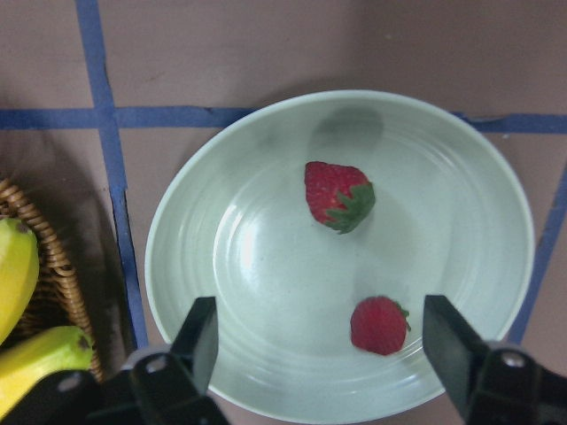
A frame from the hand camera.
Query: Give me the range from the camera to the spot at pixel (324, 214). Use centimeters. Use a full sentence.
Result: Looking through the camera, the spot at pixel (324, 214) is about 19.0 cm away.
Query: the depth at the spot at pixel (82, 378)? Use centimeters. Use a full sentence.
Result: The z-distance from the camera to the spot at pixel (82, 378) is 9.8 cm.
Query: Which lies at a shorter distance from the camera: the spot at pixel (167, 351) or the spot at pixel (429, 397)? Use a full sentence.
Result: Comparing the spot at pixel (167, 351) with the spot at pixel (429, 397), the nearer to the camera is the spot at pixel (167, 351).
Query: From where this photo was taken, how far away is the spot at pixel (48, 395)? Use centimeters. Use a full sentence.
Result: The spot at pixel (48, 395) is at a depth of 9.1 cm.
Query: Compute the depth of the spot at pixel (27, 218) in camera coordinates. Use centimeters. Use a full sentence.
Result: Seen from the camera, the spot at pixel (27, 218) lies at a depth of 17.9 cm.
Query: What distance is there between the spot at pixel (167, 351) and the spot at pixel (324, 214)? Use centimeters. Use a full sentence.
Result: The spot at pixel (324, 214) lies at a distance from the spot at pixel (167, 351) of about 9.9 cm.
